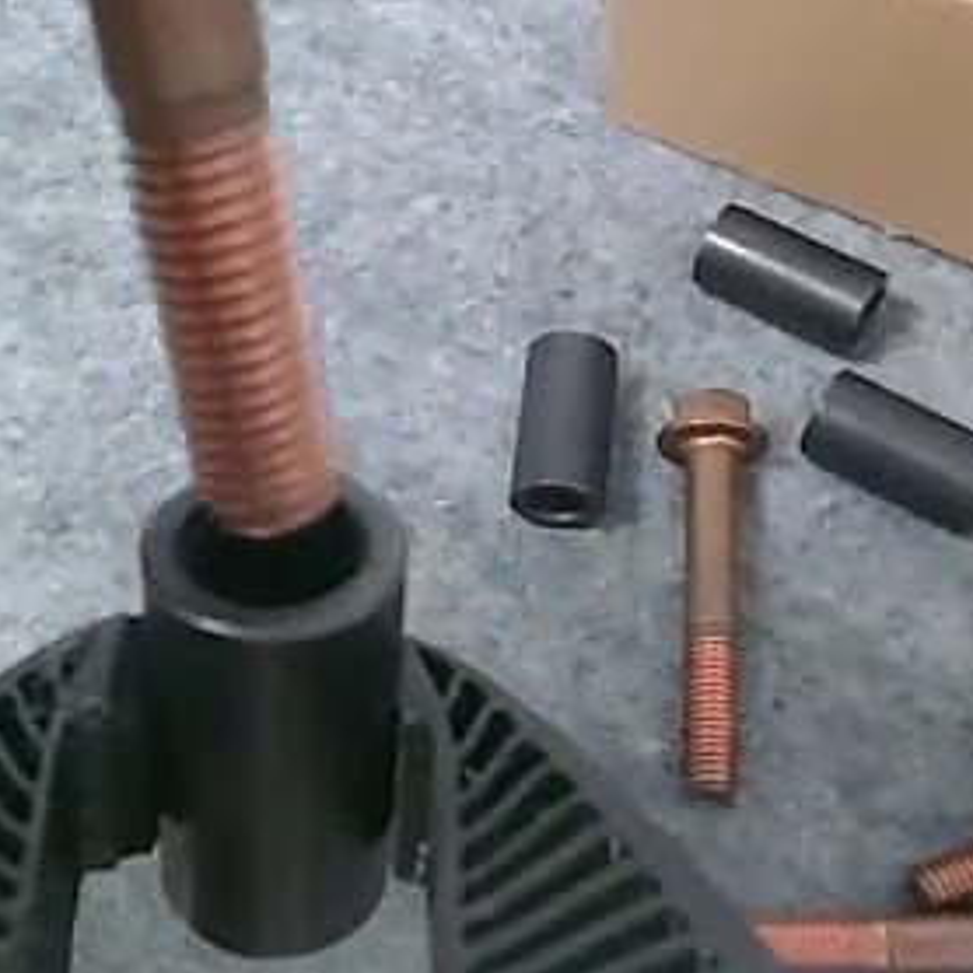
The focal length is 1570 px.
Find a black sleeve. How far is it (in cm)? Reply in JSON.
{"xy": [271, 750], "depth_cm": 11.9}
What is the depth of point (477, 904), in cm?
10.0
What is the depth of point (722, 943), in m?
0.094
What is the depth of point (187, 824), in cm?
12.7
